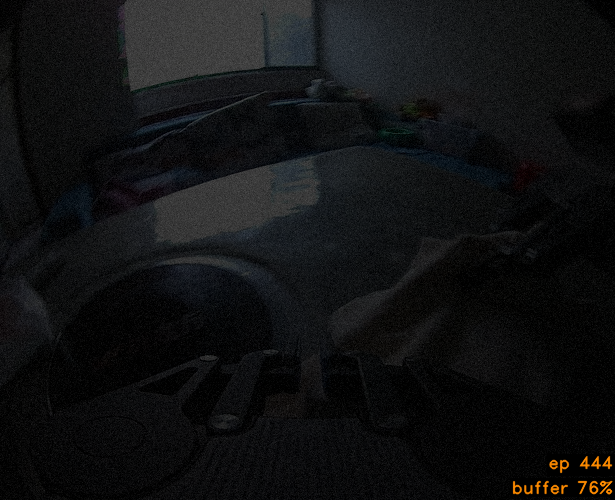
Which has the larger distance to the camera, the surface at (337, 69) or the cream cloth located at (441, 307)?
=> the surface at (337, 69)
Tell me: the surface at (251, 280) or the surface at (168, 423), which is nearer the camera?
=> the surface at (168, 423)
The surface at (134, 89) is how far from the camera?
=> ~174.6 centimeters
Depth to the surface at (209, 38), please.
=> ~187.1 centimeters
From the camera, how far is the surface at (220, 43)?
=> ~195.6 centimeters
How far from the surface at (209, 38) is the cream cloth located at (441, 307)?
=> ~293.7 centimeters
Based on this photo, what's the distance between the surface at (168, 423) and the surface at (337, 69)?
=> ~328.9 centimeters
